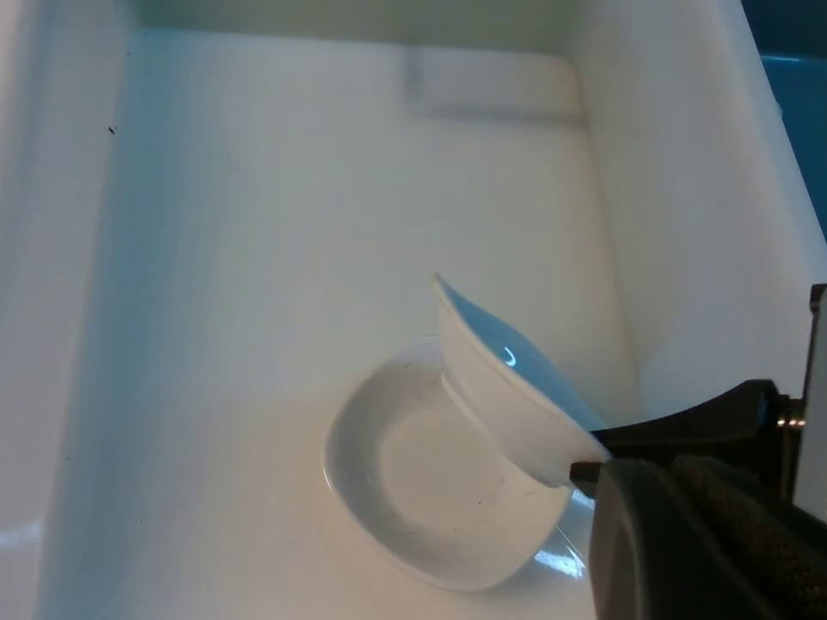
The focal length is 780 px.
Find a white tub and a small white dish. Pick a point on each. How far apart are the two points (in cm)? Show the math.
White tub: pixel (209, 192), depth ≈ 50.5 cm
Small white dish: pixel (458, 515), depth ≈ 42.5 cm
Difference across the image ≈ 24.3 cm
Depth difference = 50.5 − 42.5 = 8.0 cm
Distance = √(difference across the image² + depth difference²) = √(24.3² + 8.0²) = 25.6 cm
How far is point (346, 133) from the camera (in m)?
0.541
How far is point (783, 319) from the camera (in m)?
0.353
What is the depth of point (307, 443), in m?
0.434
